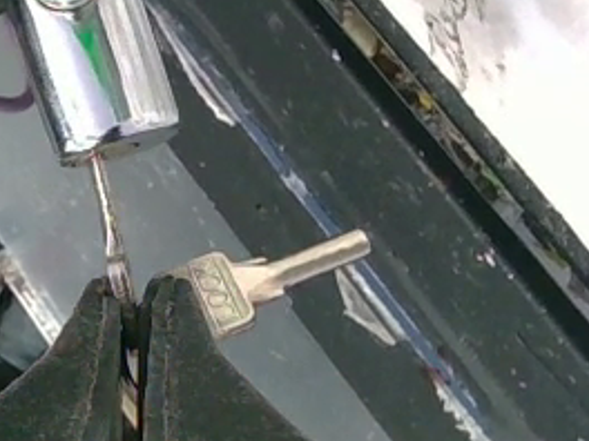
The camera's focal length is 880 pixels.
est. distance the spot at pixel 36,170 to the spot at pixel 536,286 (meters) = 0.371
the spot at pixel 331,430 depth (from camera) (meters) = 0.400
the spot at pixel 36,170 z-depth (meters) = 0.544
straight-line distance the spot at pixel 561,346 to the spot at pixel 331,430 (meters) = 0.162
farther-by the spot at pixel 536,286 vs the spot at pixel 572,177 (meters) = 0.038
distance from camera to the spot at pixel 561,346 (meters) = 0.261
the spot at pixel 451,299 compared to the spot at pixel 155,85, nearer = spot at pixel 155,85
